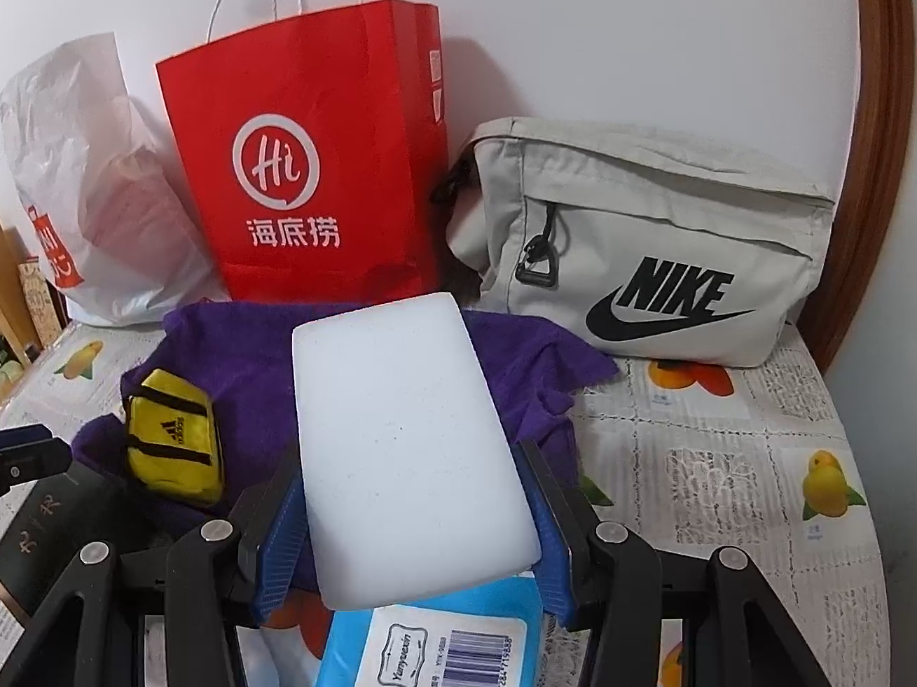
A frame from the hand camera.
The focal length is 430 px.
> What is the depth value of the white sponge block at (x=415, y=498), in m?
0.095m
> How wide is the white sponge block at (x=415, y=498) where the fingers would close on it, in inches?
2.0in
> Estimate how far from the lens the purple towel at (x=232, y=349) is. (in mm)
370mm
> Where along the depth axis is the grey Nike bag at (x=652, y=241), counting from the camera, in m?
0.272m
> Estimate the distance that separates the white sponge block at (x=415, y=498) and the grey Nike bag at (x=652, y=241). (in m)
0.268m
